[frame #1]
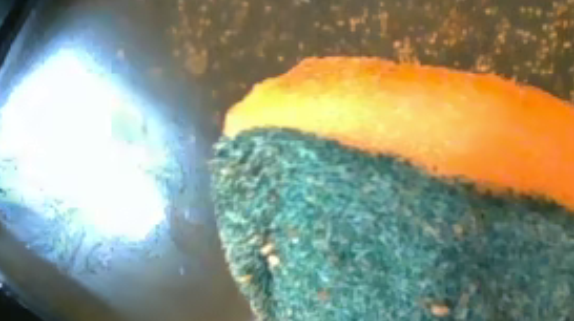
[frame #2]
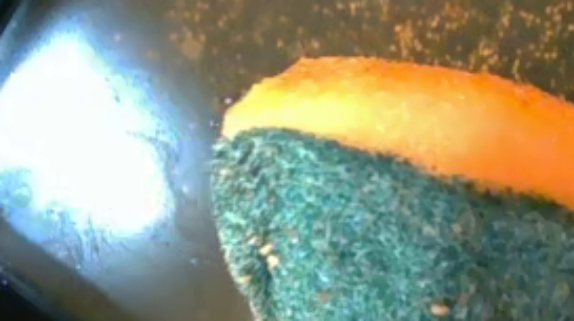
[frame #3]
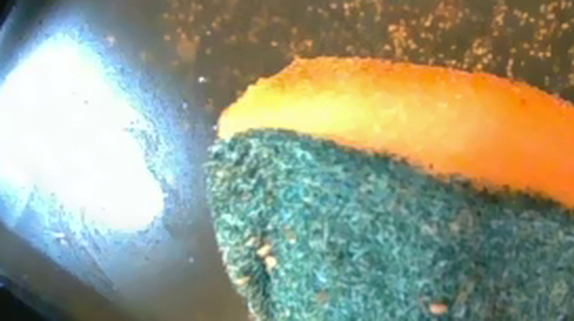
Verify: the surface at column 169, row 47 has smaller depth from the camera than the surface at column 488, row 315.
no
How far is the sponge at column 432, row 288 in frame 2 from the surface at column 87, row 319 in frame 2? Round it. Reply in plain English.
roughly 14 cm
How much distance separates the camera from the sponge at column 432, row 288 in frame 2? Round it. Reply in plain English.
7 cm or so.
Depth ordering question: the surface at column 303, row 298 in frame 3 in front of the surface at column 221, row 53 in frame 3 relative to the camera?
yes
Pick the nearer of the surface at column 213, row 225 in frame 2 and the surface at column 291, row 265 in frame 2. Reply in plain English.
The surface at column 291, row 265 in frame 2, by the look of it.
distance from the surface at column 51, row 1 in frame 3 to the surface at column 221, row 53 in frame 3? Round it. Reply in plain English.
roughly 4 cm
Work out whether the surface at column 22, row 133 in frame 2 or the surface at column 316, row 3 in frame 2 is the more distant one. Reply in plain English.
The surface at column 22, row 133 in frame 2 is the farther one.
